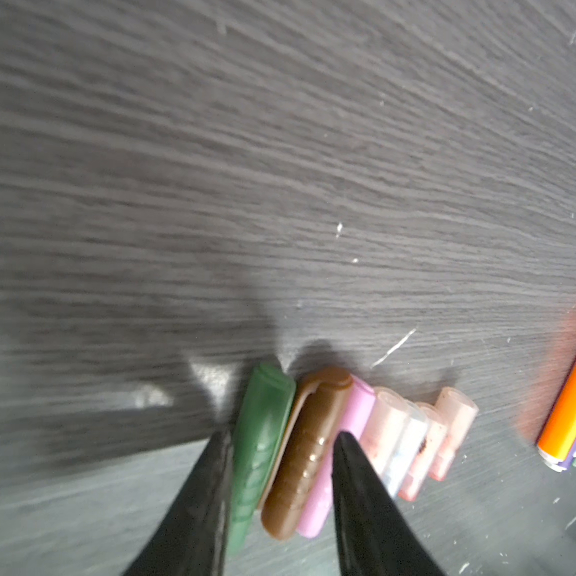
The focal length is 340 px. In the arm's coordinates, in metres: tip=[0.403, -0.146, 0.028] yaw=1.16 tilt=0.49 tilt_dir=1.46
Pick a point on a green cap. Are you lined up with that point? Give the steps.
Green cap: at (260, 444)
Where the gripper would land: (271, 447)
Offset right in the picture ≈ -0.003 m
Offset up in the picture ≈ 0.003 m
Picture right, in the arm's axes = (cos(yaw), sin(yaw)) = (cos(1.16), sin(1.16)) = (0.399, 0.917)
Picture up, in the arm's axes = (-sin(yaw), cos(yaw)) = (-0.917, 0.399)
Move = offset right × picture right + offset up × picture up = -0.003 × (0.399, 0.917) + 0.003 × (-0.917, 0.399) = (-0.004, -0.002) m
New position = tip + move = (0.403, -0.146) + (-0.004, -0.002) = (0.399, -0.148) m
Distance to move = √((-0.004)² + (-0.002)²) = 0.004 m
Lined up (within 0.02 m)? 0.004 < 0.02, so yes
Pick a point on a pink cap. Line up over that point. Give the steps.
Pink cap: at (354, 401)
Where the gripper would land: (271, 447)
Offset right in the picture ≈ 0.030 m
Offset up in the picture ≈ 0.003 m
Picture right, in the arm's axes = (cos(yaw), sin(yaw)) = (cos(1.16), sin(1.16)) = (0.399, 0.917)
Picture up, in the arm's axes = (-sin(yaw), cos(yaw)) = (-0.917, 0.399)
Move = offset right × picture right + offset up × picture up = 0.030 × (0.399, 0.917) + 0.003 × (-0.917, 0.399) = (0.009, 0.029) m
New position = tip + move = (0.403, -0.146) + (0.009, 0.029) = (0.412, -0.117) m
Distance to move = √(0.009² + 0.029²) = 0.030 m
Lined up already (within 0.02 m)? 0.030 ≥ 0.02, so no
